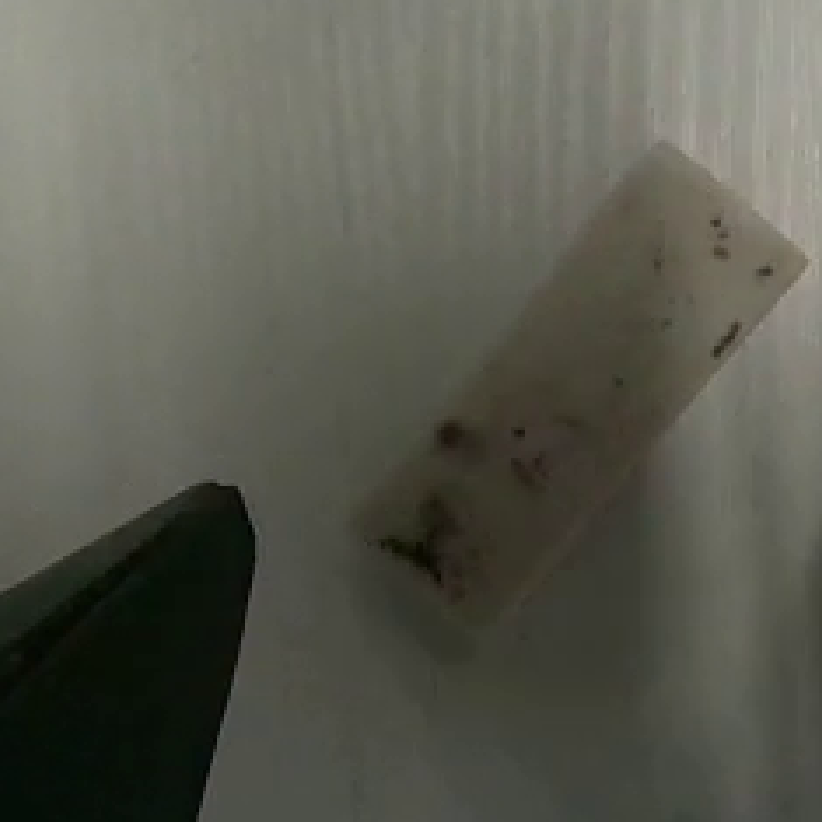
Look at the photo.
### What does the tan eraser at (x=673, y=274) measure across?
19 mm

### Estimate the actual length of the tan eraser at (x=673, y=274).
53 mm

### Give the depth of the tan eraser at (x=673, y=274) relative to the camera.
142 mm

